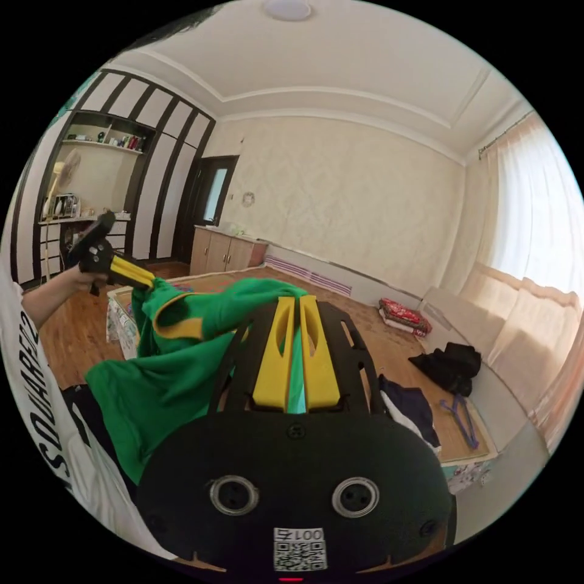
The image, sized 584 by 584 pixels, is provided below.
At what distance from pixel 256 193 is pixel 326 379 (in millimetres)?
3075

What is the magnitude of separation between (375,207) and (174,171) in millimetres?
3646

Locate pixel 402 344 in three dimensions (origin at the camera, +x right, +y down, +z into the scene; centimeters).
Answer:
(106.4, 47.7, 144.6)

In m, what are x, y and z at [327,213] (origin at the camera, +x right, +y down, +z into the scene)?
(0.483, -1.203, 2.301)

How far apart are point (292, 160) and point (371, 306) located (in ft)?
8.44

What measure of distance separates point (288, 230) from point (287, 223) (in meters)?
0.12

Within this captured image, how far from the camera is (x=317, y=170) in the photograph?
2163 millimetres

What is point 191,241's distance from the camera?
3072mm

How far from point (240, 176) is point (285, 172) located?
33.22 inches

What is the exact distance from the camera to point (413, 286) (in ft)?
7.10

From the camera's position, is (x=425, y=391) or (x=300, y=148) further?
(x=300, y=148)

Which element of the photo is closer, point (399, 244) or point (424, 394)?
point (424, 394)

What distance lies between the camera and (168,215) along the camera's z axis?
2644 mm

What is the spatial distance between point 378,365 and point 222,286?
53.85 inches

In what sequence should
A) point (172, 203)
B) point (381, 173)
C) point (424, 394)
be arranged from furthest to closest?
point (172, 203)
point (381, 173)
point (424, 394)

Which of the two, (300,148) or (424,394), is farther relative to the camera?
(300,148)

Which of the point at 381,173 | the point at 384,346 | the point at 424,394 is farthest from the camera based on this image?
the point at 381,173

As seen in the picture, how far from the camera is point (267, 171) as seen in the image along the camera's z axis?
2.37 metres

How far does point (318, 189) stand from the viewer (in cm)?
224.1

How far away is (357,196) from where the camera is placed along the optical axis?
2113 mm

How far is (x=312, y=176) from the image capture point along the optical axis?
2211 millimetres

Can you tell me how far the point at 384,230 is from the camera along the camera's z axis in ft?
6.97

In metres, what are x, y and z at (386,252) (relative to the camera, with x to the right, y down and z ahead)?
(1.316, -0.620, 2.186)
